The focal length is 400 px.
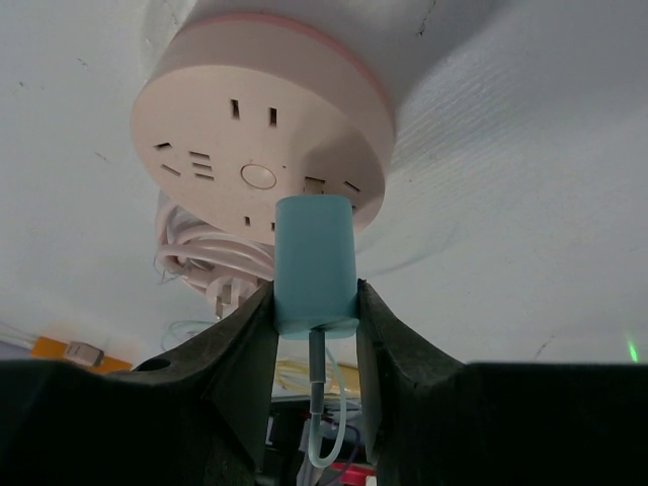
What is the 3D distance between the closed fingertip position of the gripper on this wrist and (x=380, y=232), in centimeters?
8.3

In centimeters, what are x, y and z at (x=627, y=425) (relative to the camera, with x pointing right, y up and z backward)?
(2.3, -1.4, -3.0)

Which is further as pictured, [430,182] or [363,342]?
[430,182]

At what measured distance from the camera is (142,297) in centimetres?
39.4

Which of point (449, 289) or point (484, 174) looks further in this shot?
point (449, 289)

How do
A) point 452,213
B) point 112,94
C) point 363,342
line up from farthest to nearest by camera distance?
point 452,213
point 112,94
point 363,342

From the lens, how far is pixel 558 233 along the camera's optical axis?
0.196 meters

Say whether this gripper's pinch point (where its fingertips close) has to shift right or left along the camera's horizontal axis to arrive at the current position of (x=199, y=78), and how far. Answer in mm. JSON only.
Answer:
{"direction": "left", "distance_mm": 35}

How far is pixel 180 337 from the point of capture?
495 mm

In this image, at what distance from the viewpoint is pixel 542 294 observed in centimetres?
24.9

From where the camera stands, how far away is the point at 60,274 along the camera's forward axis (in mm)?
381

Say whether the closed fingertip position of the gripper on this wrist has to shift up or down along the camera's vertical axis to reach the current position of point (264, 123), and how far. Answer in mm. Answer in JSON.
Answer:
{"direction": "up", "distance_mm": 57}

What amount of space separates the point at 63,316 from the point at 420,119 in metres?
0.551

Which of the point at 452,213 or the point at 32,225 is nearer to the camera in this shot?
the point at 452,213

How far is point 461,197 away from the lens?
0.613 ft

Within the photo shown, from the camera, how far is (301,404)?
735 mm

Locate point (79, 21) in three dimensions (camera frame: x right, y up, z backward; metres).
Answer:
(-0.092, 0.080, -0.144)

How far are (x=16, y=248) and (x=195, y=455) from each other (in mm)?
376

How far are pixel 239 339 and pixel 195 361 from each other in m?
0.017

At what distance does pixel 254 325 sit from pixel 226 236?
0.480 feet

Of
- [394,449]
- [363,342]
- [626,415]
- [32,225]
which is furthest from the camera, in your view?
[32,225]

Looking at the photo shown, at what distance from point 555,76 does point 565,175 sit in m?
0.050

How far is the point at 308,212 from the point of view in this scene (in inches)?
5.47

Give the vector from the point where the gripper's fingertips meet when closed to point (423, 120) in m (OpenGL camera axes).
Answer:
(0.041, 0.065, -0.004)

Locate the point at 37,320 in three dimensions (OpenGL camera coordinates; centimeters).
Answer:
(-42.4, -11.5, -56.8)

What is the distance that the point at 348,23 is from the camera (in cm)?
12.7

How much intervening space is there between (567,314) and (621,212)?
113 millimetres
